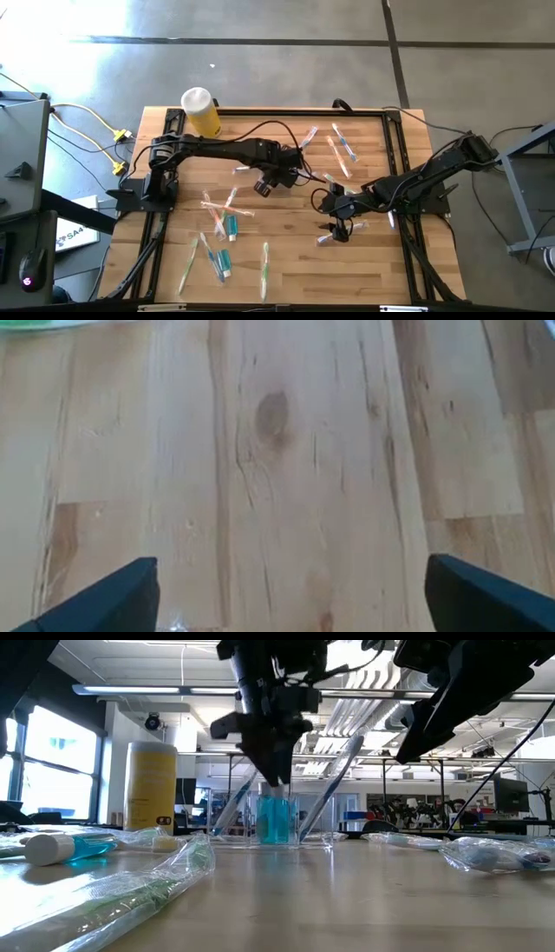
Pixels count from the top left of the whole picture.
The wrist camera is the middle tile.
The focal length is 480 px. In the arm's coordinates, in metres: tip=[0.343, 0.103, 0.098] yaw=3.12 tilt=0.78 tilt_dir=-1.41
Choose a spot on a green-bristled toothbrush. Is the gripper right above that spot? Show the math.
Green-bristled toothbrush: pixel (8, 321)
Spot straight below the gripper: (324, 629)
Offset right in the picture ≈ -0.173 m
Offset up in the picture ≈ 0.173 m
Picture right, in the arm's axes = (cos(yaw), sin(yaw)) = (cos(3.12), sin(3.12)) = (-1.000, 0.022)
Picture up, in the arm's axes = (-sin(yaw), cos(yaw)) = (-0.022, -1.000)
Move = offset right * picture right + offset up * picture up = -0.173 * (-1.000, 0.022) + 0.173 * (-0.022, -1.000) = (0.169, -0.177) m
Goal = tip + move = (0.343, 0.103) + (0.169, -0.177) = (0.512, -0.074) m
Length of the move = sqrt(0.169^2 + (-0.177)^2) = 0.245 m
Lined up (within 0.02 m)? 0.245 >= 0.02, so no
